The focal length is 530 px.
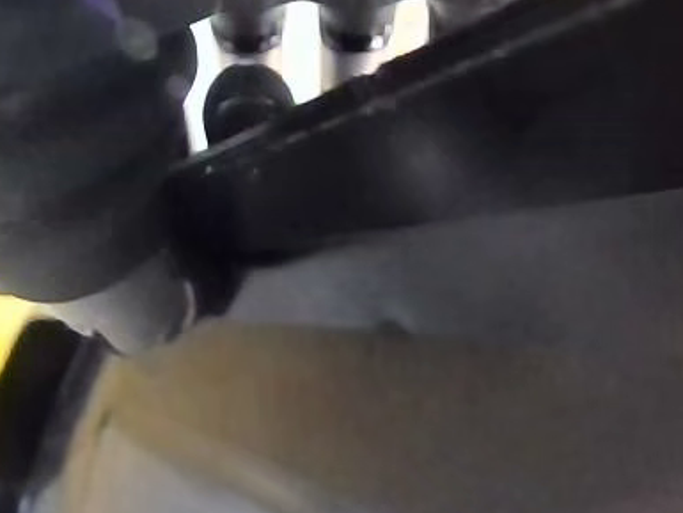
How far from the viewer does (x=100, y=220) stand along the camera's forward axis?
2.48 inches

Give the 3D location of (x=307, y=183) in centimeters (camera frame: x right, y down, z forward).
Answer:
(-0.5, -1.0, 7.3)

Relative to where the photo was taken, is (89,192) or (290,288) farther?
(290,288)

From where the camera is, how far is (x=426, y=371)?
0.08 m

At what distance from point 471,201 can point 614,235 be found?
0.049 ft

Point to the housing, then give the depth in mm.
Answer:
(566, 300), 64 mm

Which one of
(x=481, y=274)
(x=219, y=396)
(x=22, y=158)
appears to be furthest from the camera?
(x=219, y=396)

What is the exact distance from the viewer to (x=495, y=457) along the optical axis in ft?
0.23

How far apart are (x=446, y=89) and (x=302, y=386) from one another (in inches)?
2.16

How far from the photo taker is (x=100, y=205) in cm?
6.1

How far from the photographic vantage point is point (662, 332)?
2.32 inches

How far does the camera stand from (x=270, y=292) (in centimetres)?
9.3

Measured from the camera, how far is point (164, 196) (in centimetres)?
7.6

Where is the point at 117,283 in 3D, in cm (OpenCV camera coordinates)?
(-3.2, 0.4, 7.4)

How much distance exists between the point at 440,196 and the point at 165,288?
46 millimetres

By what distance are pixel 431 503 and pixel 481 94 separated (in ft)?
0.17

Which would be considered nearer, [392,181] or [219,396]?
[392,181]

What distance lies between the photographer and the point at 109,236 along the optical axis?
0.218ft
